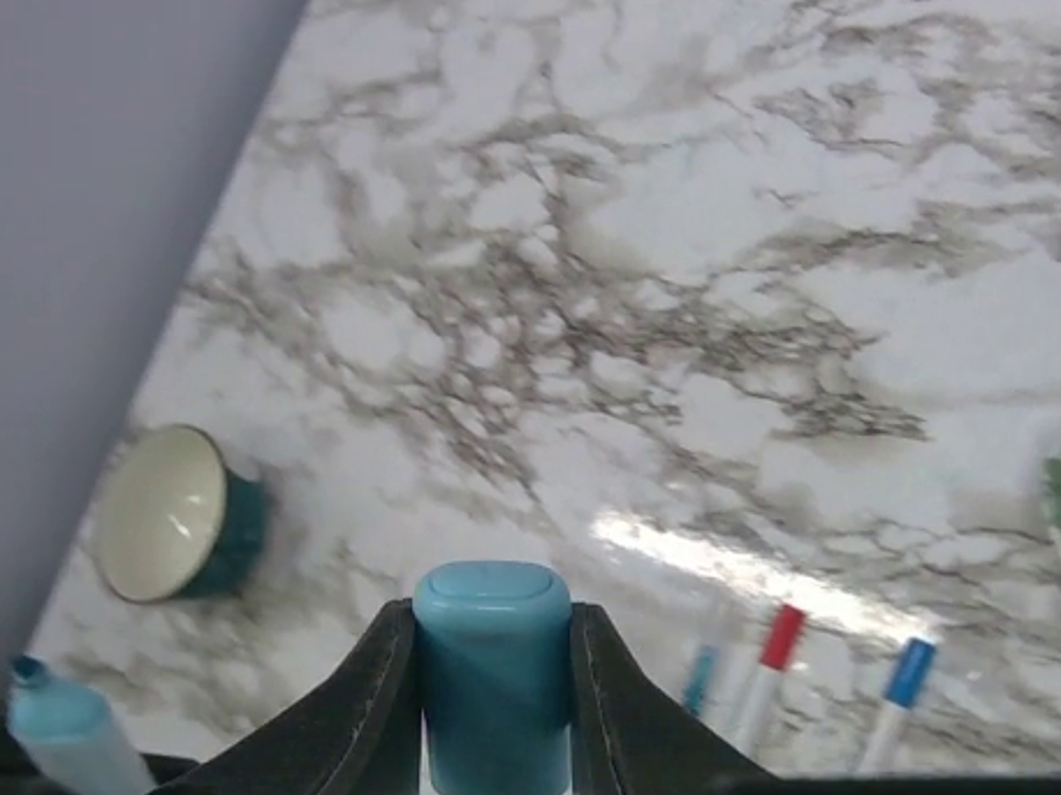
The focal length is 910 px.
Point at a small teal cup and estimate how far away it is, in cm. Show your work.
Location: (174, 511)
Edge pixels: (140, 603), (219, 445)
Span in pixels = √((219 − 140)² + (603 − 445)²) = 177 px
Real span ≈ 10.7 cm
Depth = focal length × real span / span in pixels = 910 × 10.7 / 177 = 55.0 cm
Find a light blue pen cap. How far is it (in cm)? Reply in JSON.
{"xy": [489, 684], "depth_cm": 13.5}
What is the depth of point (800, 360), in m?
0.46
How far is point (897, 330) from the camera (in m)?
0.44
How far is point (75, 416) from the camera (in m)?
0.70
